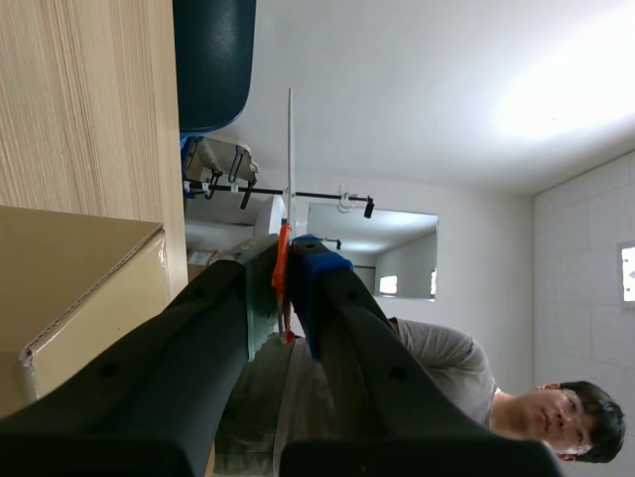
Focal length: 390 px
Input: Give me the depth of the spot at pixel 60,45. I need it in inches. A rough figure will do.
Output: 10 inches.
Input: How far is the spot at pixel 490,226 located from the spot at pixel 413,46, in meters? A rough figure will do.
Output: 1.56 meters.
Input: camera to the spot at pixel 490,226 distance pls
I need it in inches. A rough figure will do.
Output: 100 inches.
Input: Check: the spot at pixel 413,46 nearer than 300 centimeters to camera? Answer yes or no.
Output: Yes.
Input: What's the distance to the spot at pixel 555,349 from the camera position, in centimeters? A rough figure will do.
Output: 223 centimeters.
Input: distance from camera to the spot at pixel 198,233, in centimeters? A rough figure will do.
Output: 232 centimeters.
